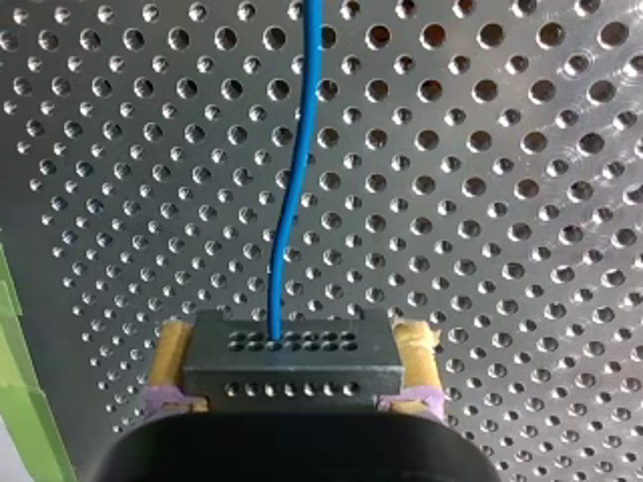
Is the surface at (x=589, y=63) in front of the surface at (x=577, y=436), as seen from the camera?
Answer: Yep
Give the depth of the surface at (x=151, y=75) relative to the camera. (in m) Round it.
Answer: 0.26
For this image, determine the depth of the surface at (x=633, y=350). (in m) Round it.
Answer: 0.28
Which of these is closer to the viewer: the surface at (x=322, y=254) or the surface at (x=485, y=127)?
Answer: surface at (x=485, y=127)
Depth of the surface at (x=314, y=290) from the viewer, in m? Round it.
Answer: 0.30
